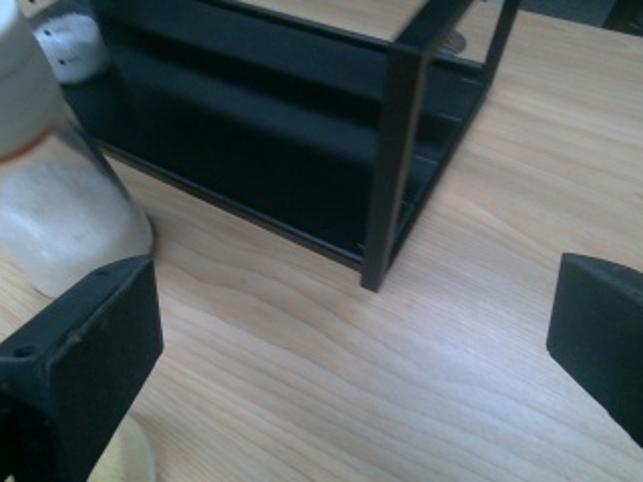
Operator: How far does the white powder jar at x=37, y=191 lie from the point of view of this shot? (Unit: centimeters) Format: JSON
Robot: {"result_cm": 16.6}
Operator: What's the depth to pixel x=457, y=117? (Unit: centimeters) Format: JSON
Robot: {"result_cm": 27.8}
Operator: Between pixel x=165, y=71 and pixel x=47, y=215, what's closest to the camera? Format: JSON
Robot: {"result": "pixel x=47, y=215"}
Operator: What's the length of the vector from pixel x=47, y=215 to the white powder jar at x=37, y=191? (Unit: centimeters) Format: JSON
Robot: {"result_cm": 1.1}
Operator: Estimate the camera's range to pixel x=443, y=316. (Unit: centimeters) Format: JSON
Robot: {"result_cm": 20.2}
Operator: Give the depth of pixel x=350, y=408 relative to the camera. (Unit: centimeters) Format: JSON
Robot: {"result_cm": 17.8}
